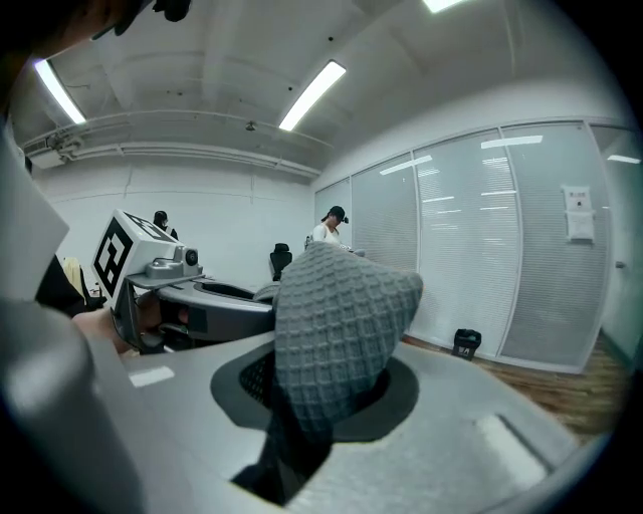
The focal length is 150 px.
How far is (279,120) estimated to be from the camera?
208.9cm

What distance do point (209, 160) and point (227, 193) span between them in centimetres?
79.1

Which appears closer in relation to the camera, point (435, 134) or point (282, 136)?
point (435, 134)

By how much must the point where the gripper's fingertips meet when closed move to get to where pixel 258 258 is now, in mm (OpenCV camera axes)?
(-1163, 12, 2772)

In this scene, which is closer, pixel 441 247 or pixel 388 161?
pixel 441 247

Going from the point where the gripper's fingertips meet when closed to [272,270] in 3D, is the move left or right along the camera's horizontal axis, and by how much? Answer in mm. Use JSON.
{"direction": "left", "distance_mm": 925}

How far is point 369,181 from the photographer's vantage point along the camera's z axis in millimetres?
2103

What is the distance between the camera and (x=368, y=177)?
2108 mm

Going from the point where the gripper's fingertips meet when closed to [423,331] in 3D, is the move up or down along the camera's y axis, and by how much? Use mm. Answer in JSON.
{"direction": "down", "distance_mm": 880}

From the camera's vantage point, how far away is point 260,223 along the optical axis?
2.869 meters

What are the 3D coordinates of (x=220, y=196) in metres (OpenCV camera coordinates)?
(-1.815, -1.101, 2.442)

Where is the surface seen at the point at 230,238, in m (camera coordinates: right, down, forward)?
(-1.621, -0.312, 2.582)

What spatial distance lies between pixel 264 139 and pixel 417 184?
2878 mm

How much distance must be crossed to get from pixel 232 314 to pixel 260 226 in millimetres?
3043

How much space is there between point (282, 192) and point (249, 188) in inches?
27.40

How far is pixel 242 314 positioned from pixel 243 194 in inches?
124.74

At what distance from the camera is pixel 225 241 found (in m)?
2.536

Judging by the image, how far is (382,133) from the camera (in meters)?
1.801

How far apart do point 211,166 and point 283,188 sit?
1529mm

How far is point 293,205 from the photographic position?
320.7cm

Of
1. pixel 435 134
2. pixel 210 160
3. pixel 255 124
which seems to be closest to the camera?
pixel 435 134

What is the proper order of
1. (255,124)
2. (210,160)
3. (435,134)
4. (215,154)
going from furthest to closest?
(210,160) → (215,154) → (255,124) → (435,134)

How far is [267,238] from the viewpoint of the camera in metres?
2.953

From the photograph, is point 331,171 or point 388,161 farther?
point 331,171

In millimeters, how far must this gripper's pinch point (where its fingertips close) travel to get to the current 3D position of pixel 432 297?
1931

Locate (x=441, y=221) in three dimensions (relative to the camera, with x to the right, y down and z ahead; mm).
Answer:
(1340, -368, 1358)

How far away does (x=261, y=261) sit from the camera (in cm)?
291.2
